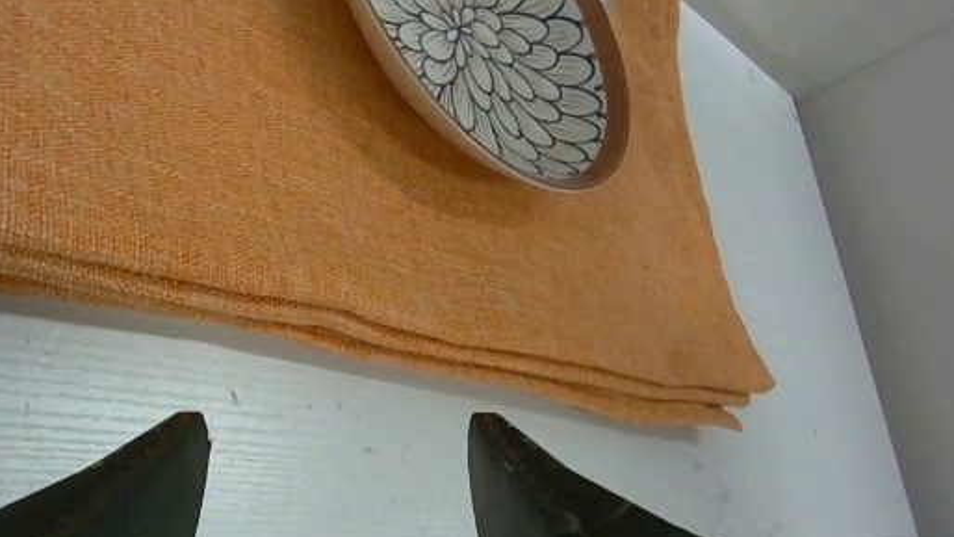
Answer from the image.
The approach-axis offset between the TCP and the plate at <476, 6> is 30 cm.
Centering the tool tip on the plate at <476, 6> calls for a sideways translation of 6 cm to the right.
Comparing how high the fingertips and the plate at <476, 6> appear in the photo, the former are lower.
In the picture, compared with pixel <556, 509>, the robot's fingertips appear higher.
